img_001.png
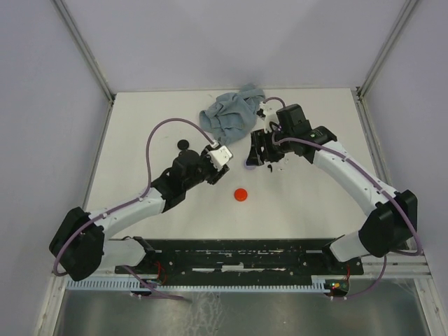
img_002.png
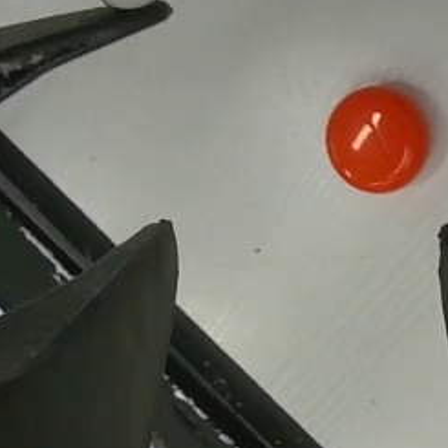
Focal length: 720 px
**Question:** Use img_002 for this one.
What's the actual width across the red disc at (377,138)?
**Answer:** 49 millimeters

